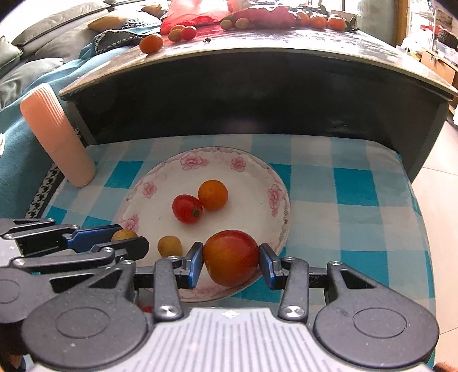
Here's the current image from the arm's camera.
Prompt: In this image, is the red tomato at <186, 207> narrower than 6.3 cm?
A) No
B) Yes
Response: B

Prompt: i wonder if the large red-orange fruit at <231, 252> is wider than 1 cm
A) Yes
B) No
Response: A

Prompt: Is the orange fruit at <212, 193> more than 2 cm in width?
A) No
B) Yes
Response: B

